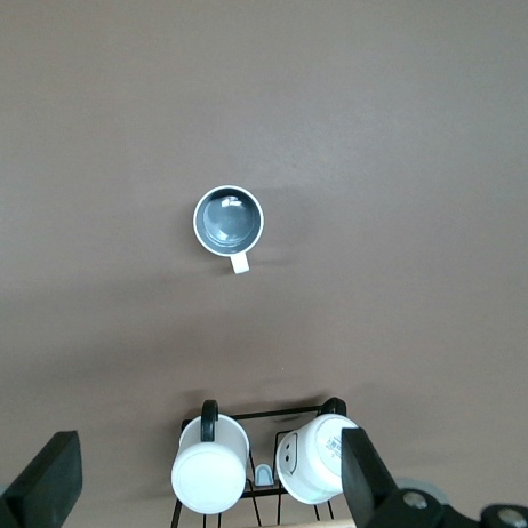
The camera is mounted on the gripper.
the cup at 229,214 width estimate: 0.085 meters
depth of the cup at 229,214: 0.569 meters
